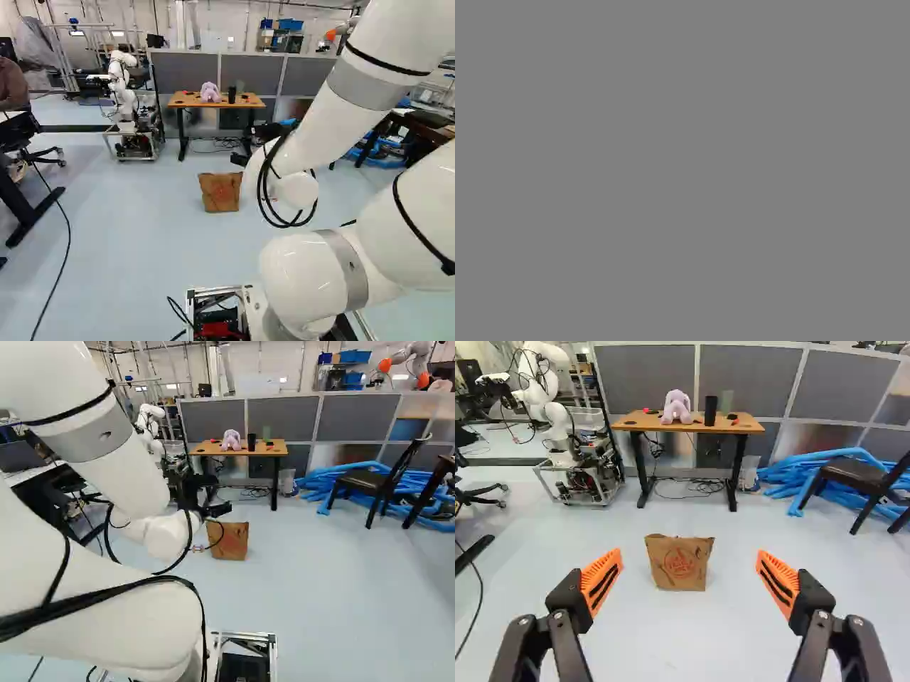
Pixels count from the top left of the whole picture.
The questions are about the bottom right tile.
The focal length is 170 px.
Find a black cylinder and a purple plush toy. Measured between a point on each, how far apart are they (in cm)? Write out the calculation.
Black cylinder: pixel (711, 410), depth ≈ 112.3 cm
Purple plush toy: pixel (677, 405), depth ≈ 112.0 cm
Gap across the image ≈ 22.8 cm
Depth gap = 112.3 − 112.0 = 0.3 cm
Distance = √(gap across the image² + depth gap²) = √(22.8² + 0.3²) = 22.8 cm
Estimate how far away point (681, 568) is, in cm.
94.2
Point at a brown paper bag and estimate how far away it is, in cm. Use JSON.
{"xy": [681, 564], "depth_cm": 93.4}
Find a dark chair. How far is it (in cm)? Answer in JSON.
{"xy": [863, 476], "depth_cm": 118.0}
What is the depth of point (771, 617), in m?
0.90
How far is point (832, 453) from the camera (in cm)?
143.5
